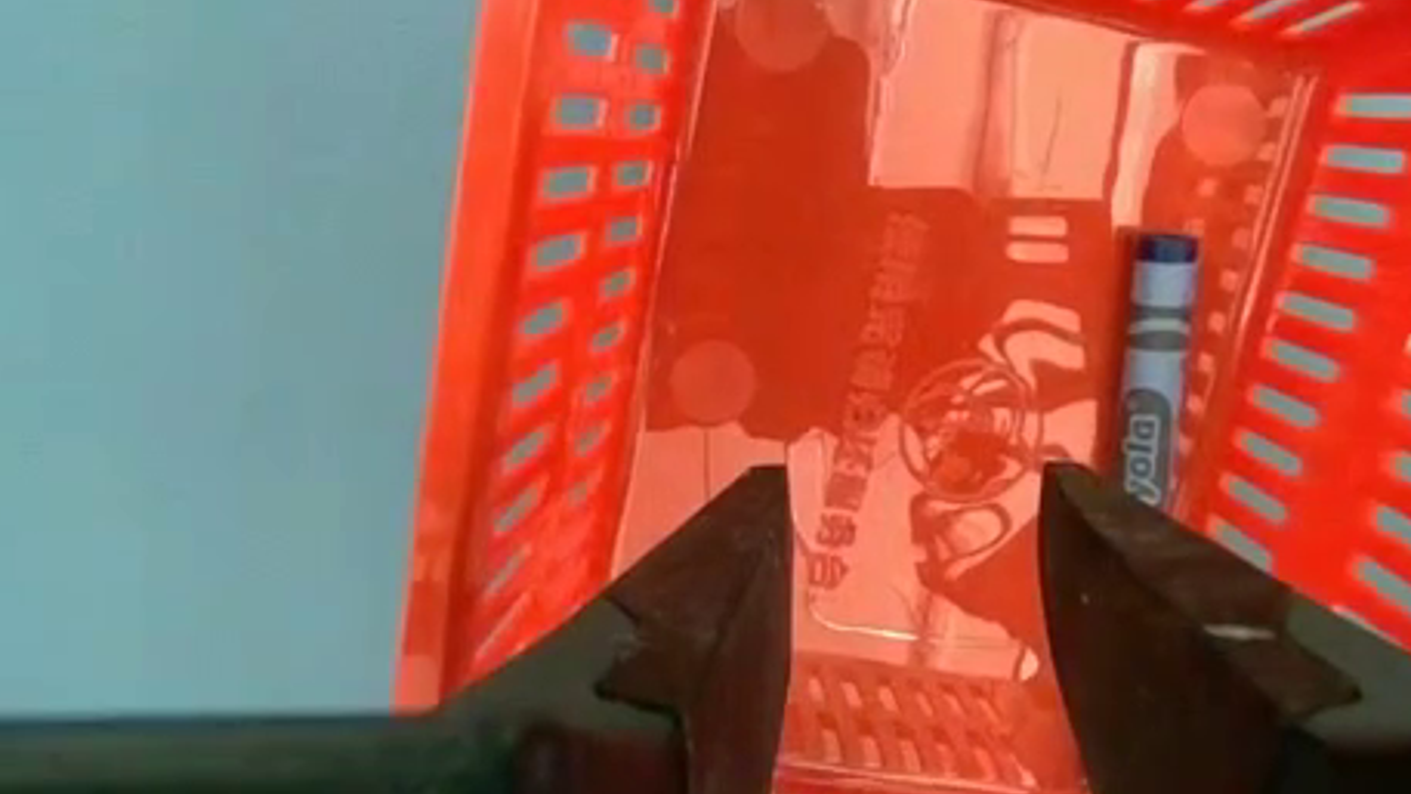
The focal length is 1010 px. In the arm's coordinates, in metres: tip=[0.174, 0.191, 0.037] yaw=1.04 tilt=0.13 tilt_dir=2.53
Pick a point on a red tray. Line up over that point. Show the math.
Red tray: at (557, 254)
Where the gripper would land: (903, 415)
Gap right in the image ≈ -0.038 m
Gap up in the image ≈ 0.029 m
Image right, in the arm's axes = (cos(yaw), sin(yaw)) = (cos(1.04), sin(1.04)) = (0.506, 0.862)
Image up, in the arm's axes = (-sin(yaw), cos(yaw)) = (-0.862, 0.506)
Move = gap right * image right + gap up * image up = -0.038 * (0.506, 0.862) + 0.029 * (-0.862, 0.506) = (-0.044, -0.018) m
Goal = tip + move = (0.174, 0.191) + (-0.044, -0.018) = (0.130, 0.173) m
Length of the move = sqrt((-0.044)^2 + (-0.018)^2) = 0.048 m
Lined up before moving (within 0.02 m)? 0.048 >= 0.02, so no
